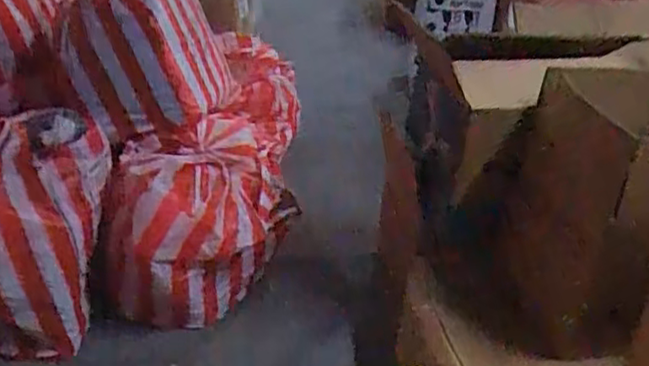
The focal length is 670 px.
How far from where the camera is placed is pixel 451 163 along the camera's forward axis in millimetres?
1400

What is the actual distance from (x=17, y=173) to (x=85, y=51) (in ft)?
1.12

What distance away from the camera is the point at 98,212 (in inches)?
53.07

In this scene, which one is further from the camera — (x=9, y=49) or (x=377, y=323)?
(x=9, y=49)

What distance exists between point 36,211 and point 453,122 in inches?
32.52

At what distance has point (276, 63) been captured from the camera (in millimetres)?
2047

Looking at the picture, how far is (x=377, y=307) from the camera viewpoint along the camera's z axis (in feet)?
4.95

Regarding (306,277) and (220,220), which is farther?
(306,277)

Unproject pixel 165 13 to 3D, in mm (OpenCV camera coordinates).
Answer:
(-364, -387, 1536)

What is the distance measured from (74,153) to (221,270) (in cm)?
36.5

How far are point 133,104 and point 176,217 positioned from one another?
31.8 cm

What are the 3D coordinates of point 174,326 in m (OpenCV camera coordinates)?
(-0.325, 0.312, 1.458)

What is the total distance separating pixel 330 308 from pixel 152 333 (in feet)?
1.28

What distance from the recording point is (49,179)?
4.168 ft

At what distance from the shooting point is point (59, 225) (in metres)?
1.27

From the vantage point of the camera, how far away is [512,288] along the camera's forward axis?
1419 mm

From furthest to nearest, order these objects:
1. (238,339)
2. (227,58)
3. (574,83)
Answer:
1. (227,58)
2. (238,339)
3. (574,83)

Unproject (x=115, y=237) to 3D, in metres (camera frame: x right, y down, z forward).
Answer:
(-0.421, 0.109, 1.347)

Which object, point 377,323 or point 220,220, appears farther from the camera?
point 377,323

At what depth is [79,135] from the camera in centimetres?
127.2

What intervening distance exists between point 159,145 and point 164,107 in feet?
0.27

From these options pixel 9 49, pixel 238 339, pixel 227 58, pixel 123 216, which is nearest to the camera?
pixel 123 216

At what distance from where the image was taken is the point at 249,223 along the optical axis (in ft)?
4.57
